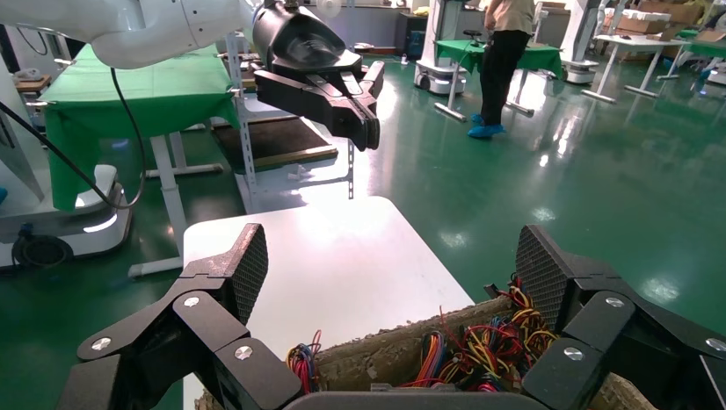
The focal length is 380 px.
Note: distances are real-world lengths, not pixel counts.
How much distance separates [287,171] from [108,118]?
748 millimetres

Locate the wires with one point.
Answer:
[491, 342]

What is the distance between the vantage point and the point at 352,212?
3.503ft

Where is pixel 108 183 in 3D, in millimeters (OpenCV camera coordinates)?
(-1149, -99, 1729)

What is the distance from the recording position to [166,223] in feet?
6.433

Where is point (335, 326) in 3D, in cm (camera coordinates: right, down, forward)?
(-5.3, 23.4, 73.5)

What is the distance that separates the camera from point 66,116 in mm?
1205

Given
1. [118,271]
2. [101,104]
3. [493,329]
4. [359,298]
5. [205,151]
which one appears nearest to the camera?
[493,329]

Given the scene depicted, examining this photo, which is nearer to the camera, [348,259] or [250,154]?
[348,259]

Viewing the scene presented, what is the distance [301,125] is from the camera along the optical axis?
2178mm

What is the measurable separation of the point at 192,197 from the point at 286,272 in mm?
1579

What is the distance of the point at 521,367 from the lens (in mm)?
397

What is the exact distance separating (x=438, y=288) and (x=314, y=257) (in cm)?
29.4

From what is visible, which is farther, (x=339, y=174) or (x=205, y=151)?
(x=205, y=151)

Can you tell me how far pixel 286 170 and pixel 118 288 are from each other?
858 mm

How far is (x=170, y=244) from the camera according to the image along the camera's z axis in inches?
71.53

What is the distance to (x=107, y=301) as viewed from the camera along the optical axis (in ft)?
4.949

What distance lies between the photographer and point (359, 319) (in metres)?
0.753
